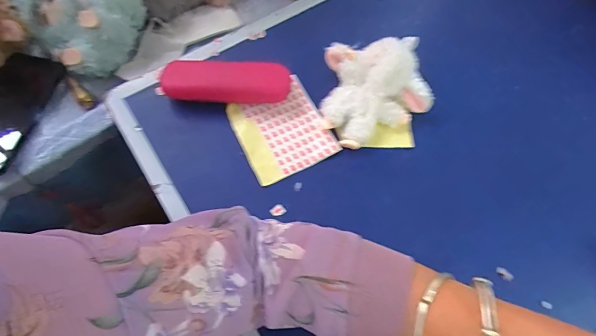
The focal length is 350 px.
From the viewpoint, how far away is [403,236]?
1.257 feet

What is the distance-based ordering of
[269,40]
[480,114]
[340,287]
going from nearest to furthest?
1. [340,287]
2. [480,114]
3. [269,40]

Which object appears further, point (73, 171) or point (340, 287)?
point (73, 171)

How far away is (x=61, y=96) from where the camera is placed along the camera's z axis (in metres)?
0.434

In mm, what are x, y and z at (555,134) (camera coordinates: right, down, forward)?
(310, -40, 428)

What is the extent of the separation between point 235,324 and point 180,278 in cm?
6.4

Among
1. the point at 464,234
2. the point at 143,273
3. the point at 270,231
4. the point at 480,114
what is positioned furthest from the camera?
the point at 480,114

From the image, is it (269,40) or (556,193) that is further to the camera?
(269,40)

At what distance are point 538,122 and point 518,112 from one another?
0.026 meters

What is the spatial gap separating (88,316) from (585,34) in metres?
0.682

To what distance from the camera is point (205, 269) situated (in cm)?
24.7

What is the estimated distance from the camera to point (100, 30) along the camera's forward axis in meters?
0.406

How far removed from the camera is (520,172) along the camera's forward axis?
411 millimetres

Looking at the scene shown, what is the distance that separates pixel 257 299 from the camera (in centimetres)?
26.4

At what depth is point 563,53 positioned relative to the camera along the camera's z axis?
491mm

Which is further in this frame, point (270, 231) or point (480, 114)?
point (480, 114)

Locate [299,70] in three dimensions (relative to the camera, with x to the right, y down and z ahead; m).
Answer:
(0.002, -0.135, 0.483)

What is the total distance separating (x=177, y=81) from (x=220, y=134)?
7.8 cm

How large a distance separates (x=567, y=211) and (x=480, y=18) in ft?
0.953

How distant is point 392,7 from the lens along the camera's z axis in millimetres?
505

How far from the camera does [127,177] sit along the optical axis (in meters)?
0.531

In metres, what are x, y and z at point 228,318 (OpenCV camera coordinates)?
(-0.052, 0.111, 0.259)

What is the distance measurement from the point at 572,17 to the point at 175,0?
58.6 centimetres
